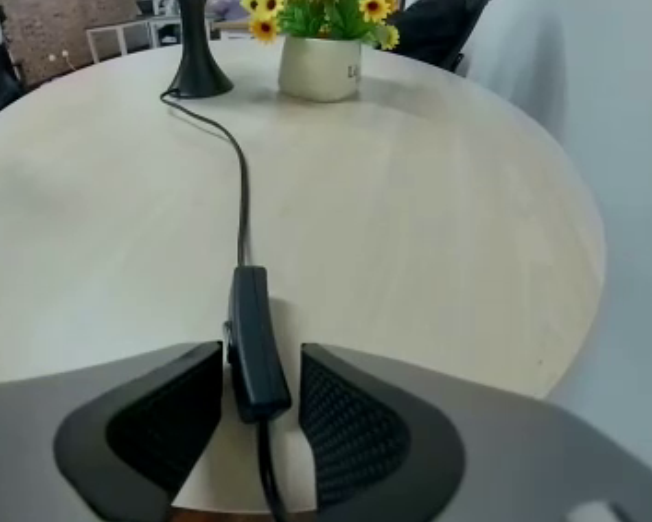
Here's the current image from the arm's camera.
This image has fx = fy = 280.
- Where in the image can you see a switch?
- x=256, y=338
